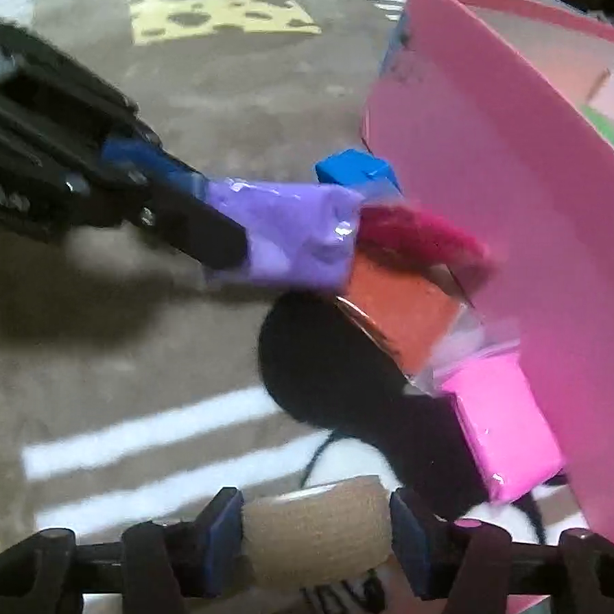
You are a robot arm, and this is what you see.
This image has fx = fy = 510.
Prompt: How long is the tan bandage roll physically?
Response: 3.8cm

Prompt: Tell me the distance from the camera to the tan bandage roll.
Response: 12.4cm

